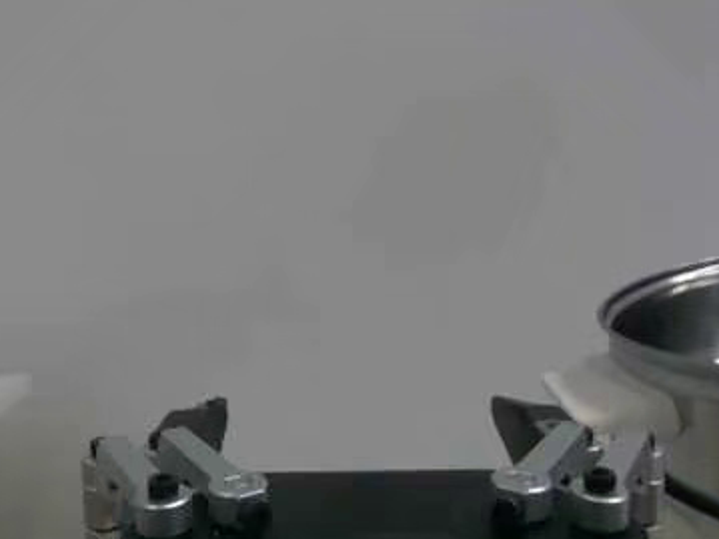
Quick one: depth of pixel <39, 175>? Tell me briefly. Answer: Looking through the camera, pixel <39, 175> is about 618 millimetres away.
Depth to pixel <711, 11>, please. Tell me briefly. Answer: Measured from the camera, pixel <711, 11> is 626 millimetres away.
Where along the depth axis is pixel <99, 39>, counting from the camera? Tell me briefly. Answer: The z-distance from the camera to pixel <99, 39> is 602 millimetres.
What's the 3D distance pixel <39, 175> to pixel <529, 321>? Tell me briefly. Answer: Pixel <39, 175> and pixel <529, 321> sit about 500 millimetres from each other.
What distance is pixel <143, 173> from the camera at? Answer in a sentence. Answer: The distance from the camera to pixel <143, 173> comes out to 623 millimetres.
